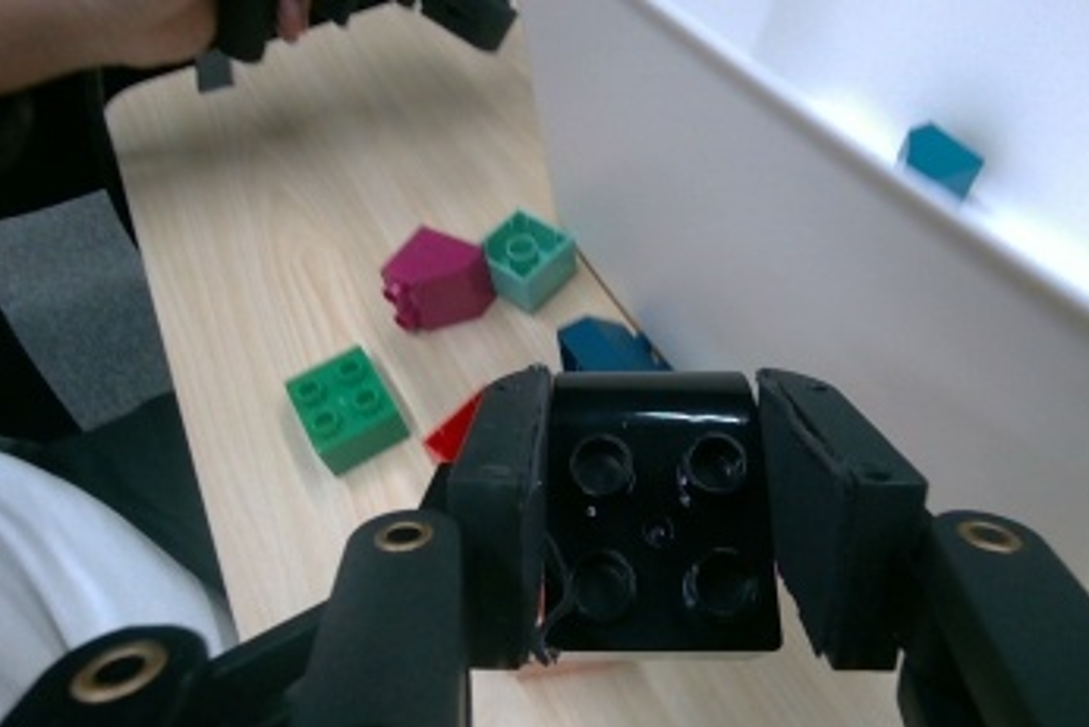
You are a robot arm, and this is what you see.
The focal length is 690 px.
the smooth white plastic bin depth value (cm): 10.5
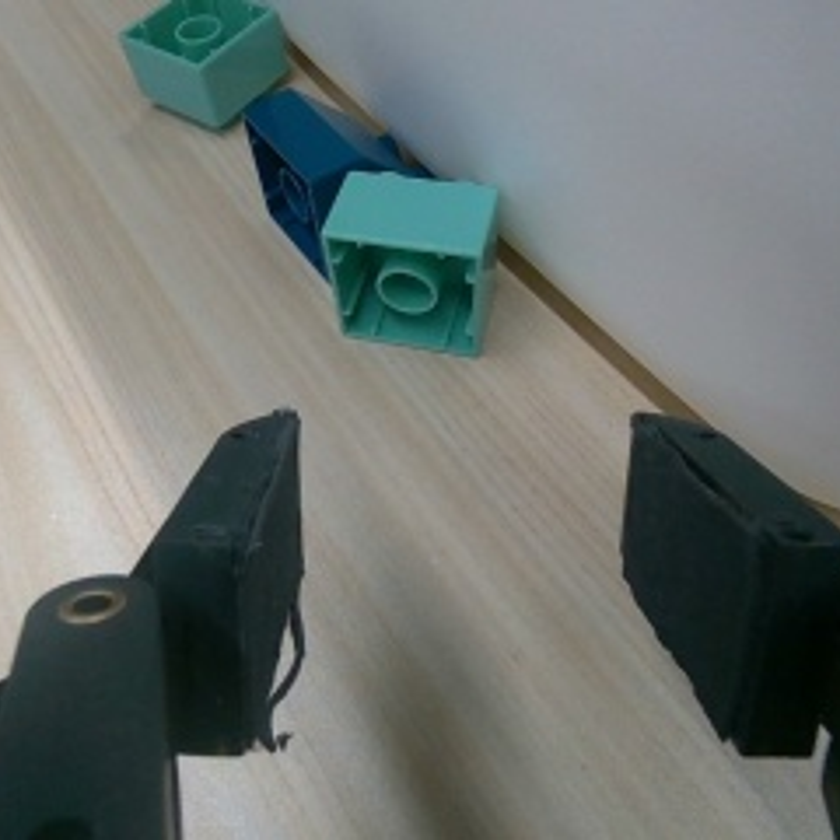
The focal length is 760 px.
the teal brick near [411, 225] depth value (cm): 14.6
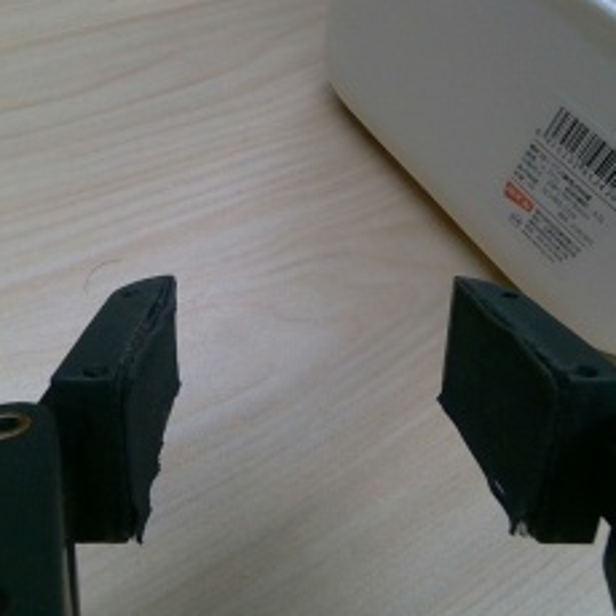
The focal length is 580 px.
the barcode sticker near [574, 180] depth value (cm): 13.7
